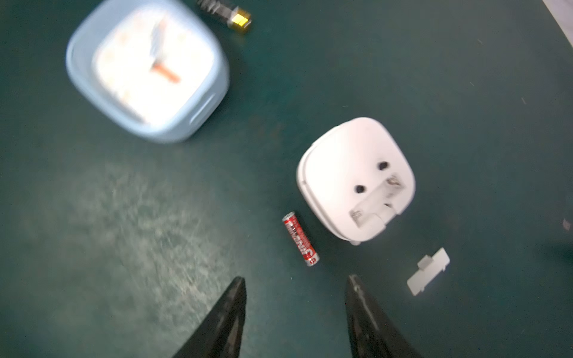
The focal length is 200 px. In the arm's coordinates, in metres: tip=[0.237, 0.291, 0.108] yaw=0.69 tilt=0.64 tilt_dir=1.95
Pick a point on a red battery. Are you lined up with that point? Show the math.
Red battery: pixel (307, 250)
Where the gripper would land, going straight down: (268, 248)
Offset right in the image: about 0.037 m
Offset up in the image: about -0.002 m
Image right, in the arm's axes = (cos(yaw), sin(yaw)) = (cos(0.69), sin(0.69)) = (0.771, 0.637)
Image up, in the arm's axes = (-sin(yaw), cos(yaw)) = (-0.637, 0.771)
Move = offset right * image right + offset up * image up = 0.037 * (0.771, 0.637) + (-0.002) * (-0.637, 0.771) = (0.030, 0.022) m
Goal = tip + move = (0.237, 0.291) + (0.030, 0.022) = (0.267, 0.313) m
Distance to move = sqrt(0.030^2 + 0.022^2) = 0.037 m
Lined up (within 0.02 m)? 0.037 >= 0.02, so no
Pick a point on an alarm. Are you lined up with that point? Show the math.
Alarm: pixel (148, 66)
Where the gripper would land, going straight down: (268, 248)
Offset right in the image: about -0.100 m
Offset up in the image: about 0.137 m
Image right, in the arm's axes = (cos(yaw), sin(yaw)) = (cos(0.69), sin(0.69)) = (0.771, 0.637)
Image up, in the arm's axes = (-sin(yaw), cos(yaw)) = (-0.637, 0.771)
Move = offset right * image right + offset up * image up = -0.100 * (0.771, 0.637) + 0.137 * (-0.637, 0.771) = (-0.164, 0.042) m
Goal = tip + move = (0.237, 0.291) + (-0.164, 0.042) = (0.073, 0.333) m
Distance to move = sqrt((-0.164)^2 + 0.042^2) = 0.169 m
Lined up (within 0.02 m)? 0.169 >= 0.02, so no
